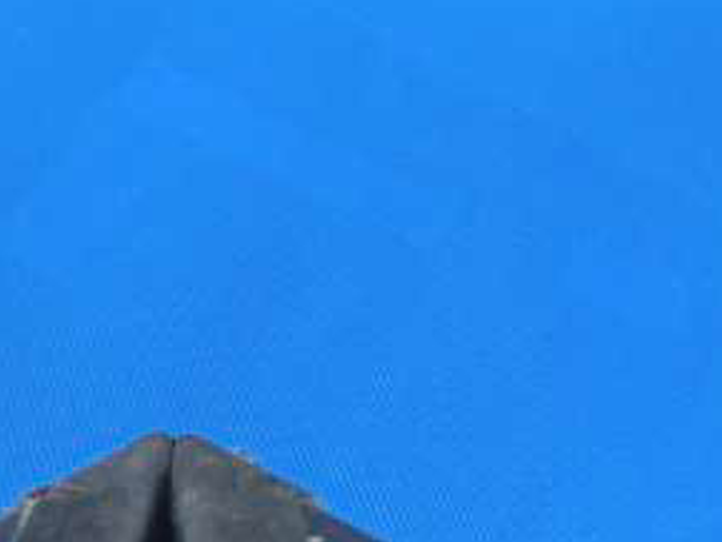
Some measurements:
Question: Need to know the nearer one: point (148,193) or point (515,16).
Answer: Point (148,193).

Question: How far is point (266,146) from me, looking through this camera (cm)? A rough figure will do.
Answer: 34 centimeters.

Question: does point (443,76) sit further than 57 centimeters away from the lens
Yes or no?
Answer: No.

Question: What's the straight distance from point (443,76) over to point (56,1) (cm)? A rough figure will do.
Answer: 9 centimeters.

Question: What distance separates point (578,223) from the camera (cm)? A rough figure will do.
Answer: 35 centimeters.

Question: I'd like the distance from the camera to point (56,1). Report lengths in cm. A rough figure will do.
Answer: 35 centimeters.

